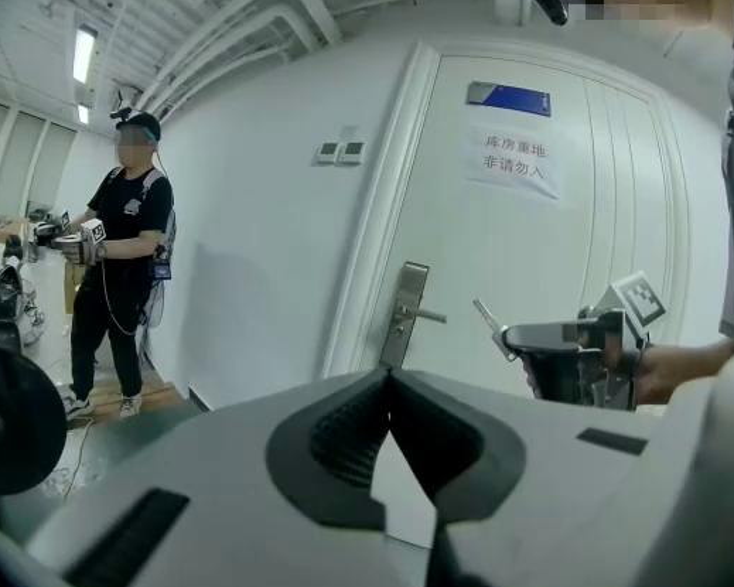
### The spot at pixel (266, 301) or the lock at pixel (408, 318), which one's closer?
Going with the lock at pixel (408, 318).

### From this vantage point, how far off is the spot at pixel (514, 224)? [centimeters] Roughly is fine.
The camera is 50 cm from the spot at pixel (514, 224).

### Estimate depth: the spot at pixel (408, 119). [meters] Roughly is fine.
About 0.59 m from the camera.

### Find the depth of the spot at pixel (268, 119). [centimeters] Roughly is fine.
Roughly 90 cm from the viewpoint.

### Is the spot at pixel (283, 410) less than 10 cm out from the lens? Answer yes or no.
Yes

